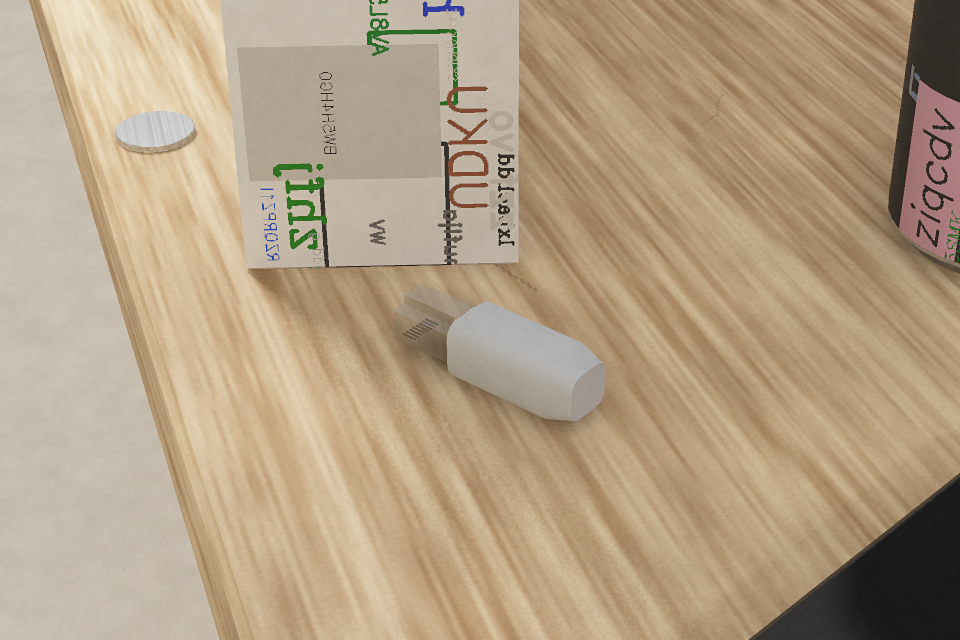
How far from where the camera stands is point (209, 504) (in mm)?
317

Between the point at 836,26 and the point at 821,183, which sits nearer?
the point at 821,183

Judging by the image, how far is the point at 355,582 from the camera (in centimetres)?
29.9

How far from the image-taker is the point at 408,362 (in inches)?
13.94

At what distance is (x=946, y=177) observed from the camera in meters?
0.368

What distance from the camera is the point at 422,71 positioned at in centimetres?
35.9

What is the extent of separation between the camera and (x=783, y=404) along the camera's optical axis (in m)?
0.341

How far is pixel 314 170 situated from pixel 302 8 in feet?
0.120

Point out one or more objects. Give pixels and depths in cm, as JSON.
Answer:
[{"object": "plug", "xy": [503, 353], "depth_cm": 33.5}]

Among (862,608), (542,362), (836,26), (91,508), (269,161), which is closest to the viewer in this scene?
(862,608)

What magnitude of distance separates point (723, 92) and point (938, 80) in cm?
10.2

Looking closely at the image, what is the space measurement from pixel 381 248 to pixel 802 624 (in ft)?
0.469

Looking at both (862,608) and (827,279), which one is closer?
(862,608)

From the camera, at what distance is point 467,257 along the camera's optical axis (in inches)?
15.11

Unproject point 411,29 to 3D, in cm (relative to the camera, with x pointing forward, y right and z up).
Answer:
(35.4, -1.4, 5.9)

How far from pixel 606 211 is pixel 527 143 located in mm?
39

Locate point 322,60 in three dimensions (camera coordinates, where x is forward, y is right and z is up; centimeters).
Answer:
(35.8, -3.2, 5.3)

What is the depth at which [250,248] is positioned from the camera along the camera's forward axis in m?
0.381
